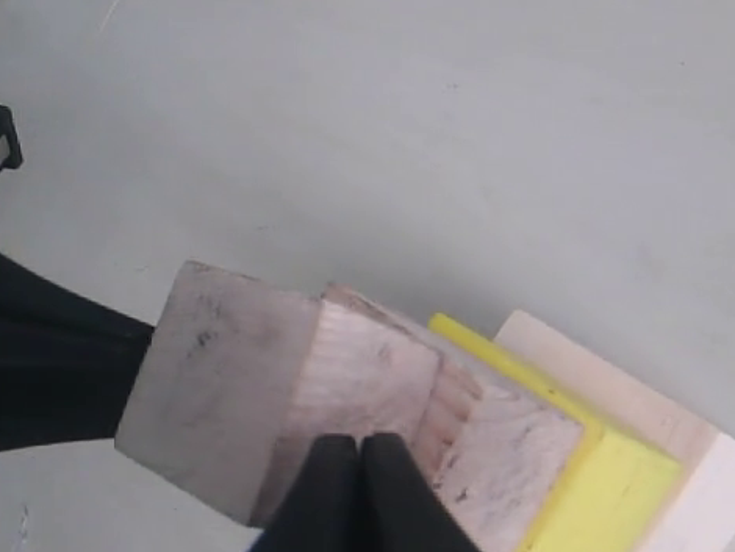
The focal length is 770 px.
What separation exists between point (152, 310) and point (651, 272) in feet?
1.143

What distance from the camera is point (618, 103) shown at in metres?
0.367

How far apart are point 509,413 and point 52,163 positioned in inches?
25.77

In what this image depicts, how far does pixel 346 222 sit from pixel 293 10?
7.53 inches

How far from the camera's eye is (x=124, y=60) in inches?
27.12

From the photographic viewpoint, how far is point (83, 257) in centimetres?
62.8

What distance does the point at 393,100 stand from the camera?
0.460 meters

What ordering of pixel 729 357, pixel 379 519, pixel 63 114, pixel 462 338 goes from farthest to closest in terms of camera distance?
pixel 63 114
pixel 729 357
pixel 462 338
pixel 379 519

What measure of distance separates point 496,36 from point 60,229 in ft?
1.396

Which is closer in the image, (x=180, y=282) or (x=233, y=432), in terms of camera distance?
(x=233, y=432)

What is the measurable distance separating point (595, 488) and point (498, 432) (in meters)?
0.048

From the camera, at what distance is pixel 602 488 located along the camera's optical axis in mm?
196

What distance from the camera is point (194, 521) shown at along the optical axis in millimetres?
455

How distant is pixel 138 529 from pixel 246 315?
0.393 meters

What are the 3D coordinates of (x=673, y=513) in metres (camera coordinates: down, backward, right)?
(0.069, -0.229, 0.089)

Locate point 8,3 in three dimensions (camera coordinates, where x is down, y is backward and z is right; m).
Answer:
(-0.322, -0.913, -0.425)

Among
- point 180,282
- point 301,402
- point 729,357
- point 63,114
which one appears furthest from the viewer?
point 63,114

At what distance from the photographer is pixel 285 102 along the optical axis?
0.525 m

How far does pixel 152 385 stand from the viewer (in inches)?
5.97

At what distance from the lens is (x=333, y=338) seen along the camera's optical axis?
137mm

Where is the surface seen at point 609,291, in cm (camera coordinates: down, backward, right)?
(0.7, -34.2, 10.6)

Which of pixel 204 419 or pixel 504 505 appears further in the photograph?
pixel 504 505

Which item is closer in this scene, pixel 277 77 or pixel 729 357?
pixel 729 357
